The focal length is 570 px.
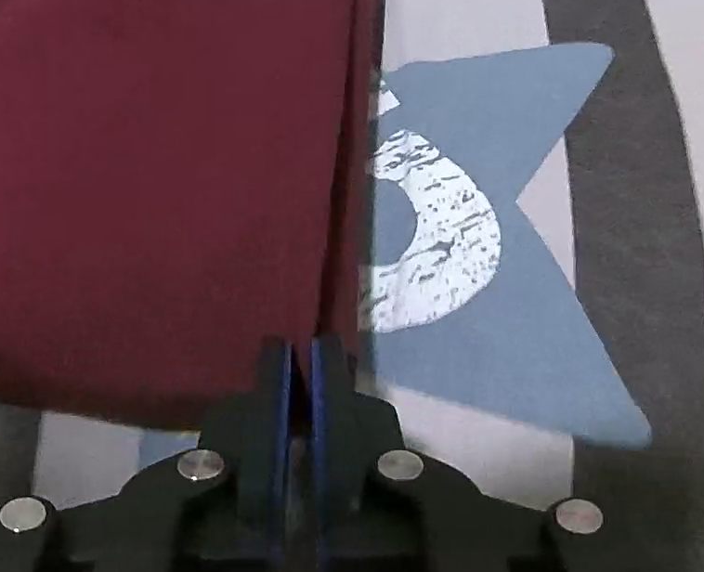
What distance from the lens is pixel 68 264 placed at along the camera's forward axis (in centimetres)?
17.4

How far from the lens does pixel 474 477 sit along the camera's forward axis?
137mm

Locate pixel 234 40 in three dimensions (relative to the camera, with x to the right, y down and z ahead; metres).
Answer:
(-0.042, -0.089, 0.192)

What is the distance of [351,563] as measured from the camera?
76 millimetres

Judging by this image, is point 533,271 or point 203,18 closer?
point 533,271

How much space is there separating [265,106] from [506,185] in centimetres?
8.1

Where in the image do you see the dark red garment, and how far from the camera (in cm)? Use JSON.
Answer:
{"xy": [134, 136], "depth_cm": 18.7}

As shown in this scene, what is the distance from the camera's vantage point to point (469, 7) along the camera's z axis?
7.26 inches

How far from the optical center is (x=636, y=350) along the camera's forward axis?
5.37 inches

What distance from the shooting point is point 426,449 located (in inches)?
5.57

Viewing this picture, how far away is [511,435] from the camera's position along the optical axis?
138mm

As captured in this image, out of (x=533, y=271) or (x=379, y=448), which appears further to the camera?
(x=533, y=271)

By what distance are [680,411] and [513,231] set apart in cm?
6.8

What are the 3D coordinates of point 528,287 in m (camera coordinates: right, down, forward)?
(0.047, 0.001, 0.148)

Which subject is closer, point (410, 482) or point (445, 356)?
point (410, 482)

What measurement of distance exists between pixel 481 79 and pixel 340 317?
0.291 feet

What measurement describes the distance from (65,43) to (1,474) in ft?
0.590

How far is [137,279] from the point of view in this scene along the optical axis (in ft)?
0.552
